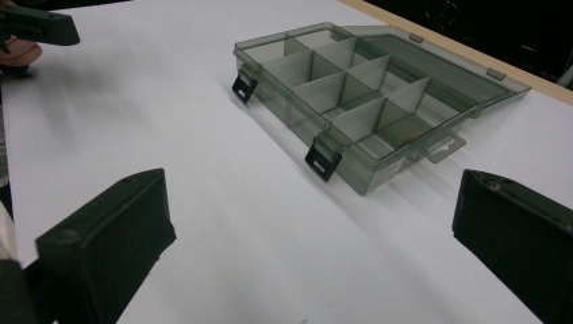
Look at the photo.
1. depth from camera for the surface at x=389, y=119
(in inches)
~9.8 in
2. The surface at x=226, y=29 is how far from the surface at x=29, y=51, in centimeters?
~23.0 cm
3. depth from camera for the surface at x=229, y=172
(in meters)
~0.231 m
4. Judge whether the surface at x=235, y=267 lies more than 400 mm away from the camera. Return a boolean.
False
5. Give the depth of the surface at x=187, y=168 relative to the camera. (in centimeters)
~23.2 cm
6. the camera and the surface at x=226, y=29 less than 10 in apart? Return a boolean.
False
